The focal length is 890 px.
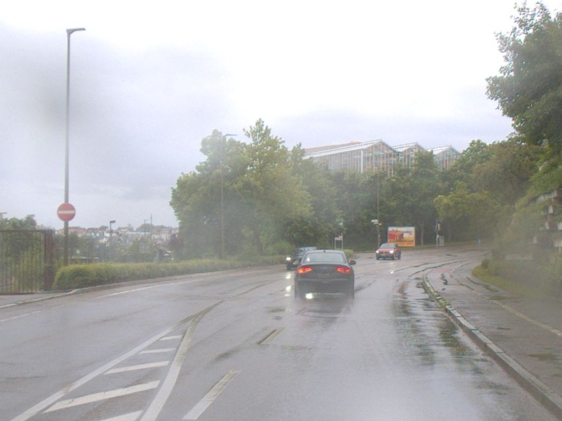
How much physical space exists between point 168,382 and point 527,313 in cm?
1027

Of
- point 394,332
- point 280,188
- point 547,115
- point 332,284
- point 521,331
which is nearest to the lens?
point 521,331

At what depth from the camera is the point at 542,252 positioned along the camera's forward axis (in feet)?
105

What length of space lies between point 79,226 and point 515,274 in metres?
17.3

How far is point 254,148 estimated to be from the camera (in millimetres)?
62827

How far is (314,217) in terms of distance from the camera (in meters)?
75.7

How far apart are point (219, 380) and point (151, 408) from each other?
5.27 feet

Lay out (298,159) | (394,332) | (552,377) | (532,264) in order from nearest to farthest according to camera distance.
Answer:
(552,377), (394,332), (532,264), (298,159)

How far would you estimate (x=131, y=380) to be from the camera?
9.38m

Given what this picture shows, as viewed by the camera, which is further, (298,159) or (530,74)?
(298,159)

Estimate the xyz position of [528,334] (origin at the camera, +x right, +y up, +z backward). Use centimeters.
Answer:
(381, -182, -1350)

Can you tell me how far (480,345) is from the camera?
42.5ft

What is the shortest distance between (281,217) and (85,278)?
40786mm

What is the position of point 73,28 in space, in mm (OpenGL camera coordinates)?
(-6925, 5792, -30421)

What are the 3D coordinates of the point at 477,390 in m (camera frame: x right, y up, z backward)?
(2.02, -1.76, -8.99)

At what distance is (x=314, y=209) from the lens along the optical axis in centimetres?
6823

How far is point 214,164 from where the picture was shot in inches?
2353

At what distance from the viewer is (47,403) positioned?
808 cm

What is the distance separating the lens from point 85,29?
30513 millimetres

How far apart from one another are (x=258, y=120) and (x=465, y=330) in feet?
162

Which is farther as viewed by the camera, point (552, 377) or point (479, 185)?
point (479, 185)

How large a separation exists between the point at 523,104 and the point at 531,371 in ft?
87.2

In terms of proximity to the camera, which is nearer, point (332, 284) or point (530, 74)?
point (332, 284)
